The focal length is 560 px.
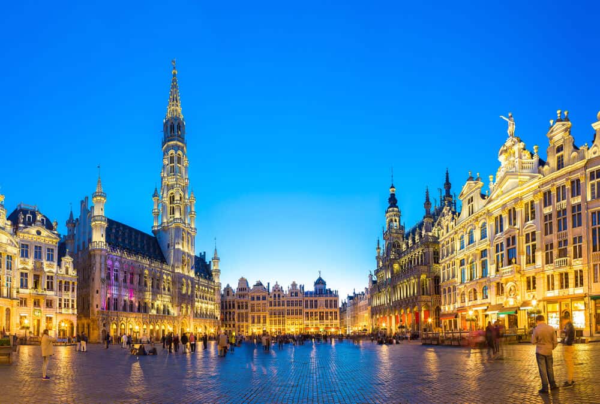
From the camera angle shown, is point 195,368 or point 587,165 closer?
point 195,368

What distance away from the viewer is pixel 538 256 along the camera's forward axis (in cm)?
5003

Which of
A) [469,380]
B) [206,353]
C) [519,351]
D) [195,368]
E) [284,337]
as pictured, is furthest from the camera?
[284,337]

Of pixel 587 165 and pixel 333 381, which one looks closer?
pixel 333 381

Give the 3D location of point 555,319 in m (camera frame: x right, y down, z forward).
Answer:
(21.48, 9.92, 47.38)

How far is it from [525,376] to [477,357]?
1143 centimetres

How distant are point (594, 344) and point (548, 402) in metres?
27.0

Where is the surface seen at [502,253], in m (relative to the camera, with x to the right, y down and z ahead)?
(20.53, 5.26, 57.09)

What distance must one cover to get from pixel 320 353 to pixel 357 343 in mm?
19177

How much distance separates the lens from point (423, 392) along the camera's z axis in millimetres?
15531

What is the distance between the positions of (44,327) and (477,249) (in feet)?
186

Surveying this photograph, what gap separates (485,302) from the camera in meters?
61.2

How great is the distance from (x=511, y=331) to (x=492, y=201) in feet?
59.0

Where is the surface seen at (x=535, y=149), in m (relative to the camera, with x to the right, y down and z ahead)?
(21.88, -4.88, 52.31)

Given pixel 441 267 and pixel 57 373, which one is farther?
pixel 441 267

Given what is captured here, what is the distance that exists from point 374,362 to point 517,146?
34123mm

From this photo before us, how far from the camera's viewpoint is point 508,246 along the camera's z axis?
55781mm

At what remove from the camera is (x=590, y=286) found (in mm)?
43531

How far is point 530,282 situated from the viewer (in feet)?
170

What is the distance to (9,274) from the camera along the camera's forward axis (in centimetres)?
6812

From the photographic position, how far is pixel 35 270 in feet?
243

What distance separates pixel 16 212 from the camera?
75.7 m

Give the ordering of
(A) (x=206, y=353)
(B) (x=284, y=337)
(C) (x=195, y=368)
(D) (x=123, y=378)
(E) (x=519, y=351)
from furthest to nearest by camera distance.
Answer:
(B) (x=284, y=337), (A) (x=206, y=353), (E) (x=519, y=351), (C) (x=195, y=368), (D) (x=123, y=378)
